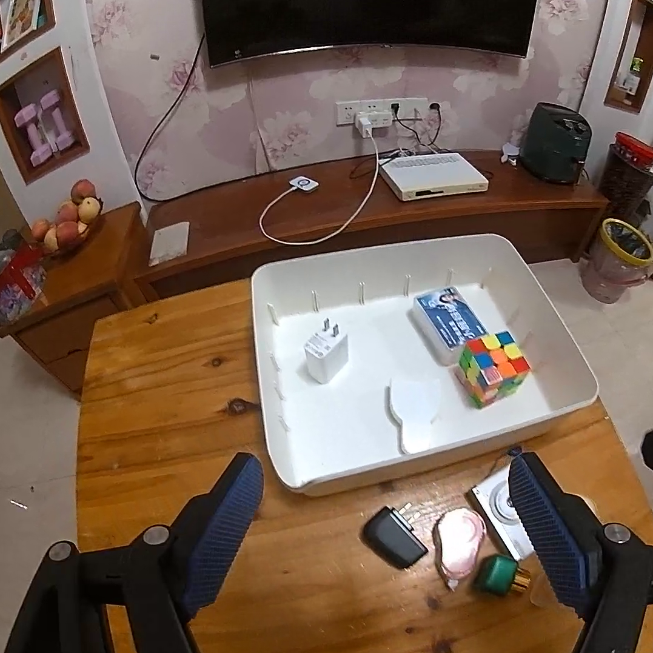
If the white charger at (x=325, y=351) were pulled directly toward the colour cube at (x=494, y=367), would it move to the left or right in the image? right
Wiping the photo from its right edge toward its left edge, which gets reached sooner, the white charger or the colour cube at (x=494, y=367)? the colour cube
